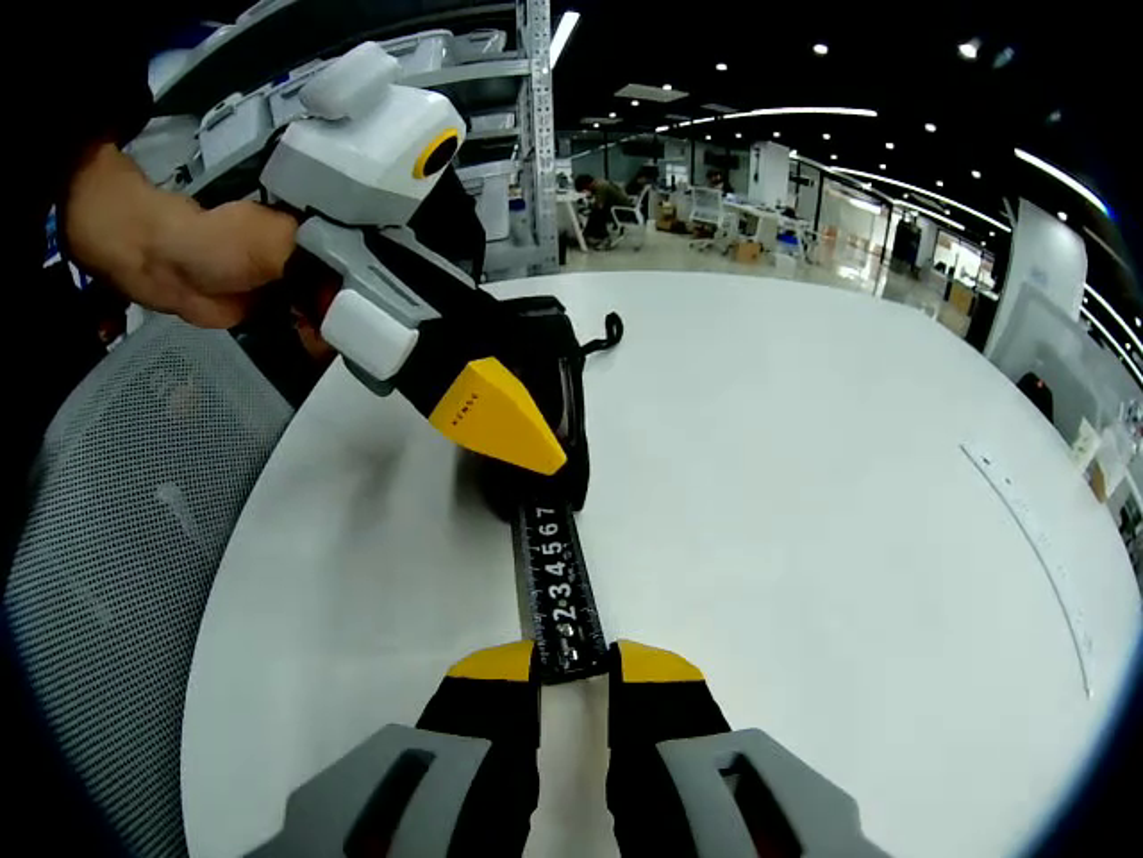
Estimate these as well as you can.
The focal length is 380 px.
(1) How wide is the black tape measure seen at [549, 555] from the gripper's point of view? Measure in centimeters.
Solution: 2.4 centimeters
